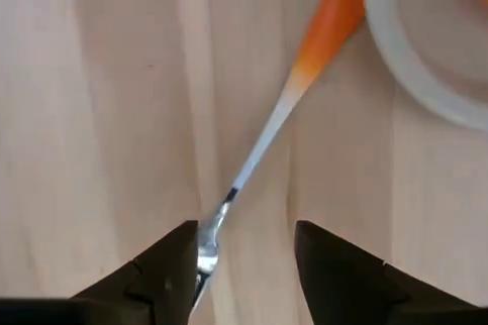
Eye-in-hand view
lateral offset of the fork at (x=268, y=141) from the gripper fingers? 1.6 centimeters to the right
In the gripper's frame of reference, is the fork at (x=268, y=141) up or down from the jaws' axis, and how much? 2.1 centimeters up
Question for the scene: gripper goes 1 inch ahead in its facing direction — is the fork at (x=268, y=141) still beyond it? yes
